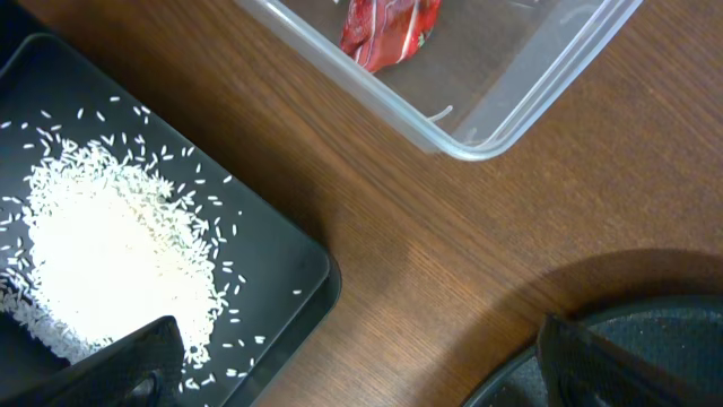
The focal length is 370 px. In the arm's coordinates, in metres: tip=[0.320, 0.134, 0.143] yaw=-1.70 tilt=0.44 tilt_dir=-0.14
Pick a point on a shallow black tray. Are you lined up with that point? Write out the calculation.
Shallow black tray: pixel (53, 84)
Spot straight below the gripper: (360, 250)
Offset right in the image ≈ -0.199 m
Offset up in the image ≈ 0.107 m
Image right, in the arm's axes = (cos(yaw), sin(yaw)) = (cos(-1.70), sin(-1.70)) = (-0.129, -0.992)
Image up, in the arm's axes = (-sin(yaw), cos(yaw)) = (0.992, -0.129)
Move = offset right × image right + offset up × image up = -0.199 × (-0.129, -0.992) + 0.107 × (0.992, -0.129) = (0.132, 0.184) m
Target = tip + move = (0.320, 0.134) + (0.132, 0.184) = (0.452, 0.318) m
Distance to move = √(0.132² + 0.184²) = 0.226 m
Lined up (within 0.02 m)? 0.226 ≥ 0.02, so no
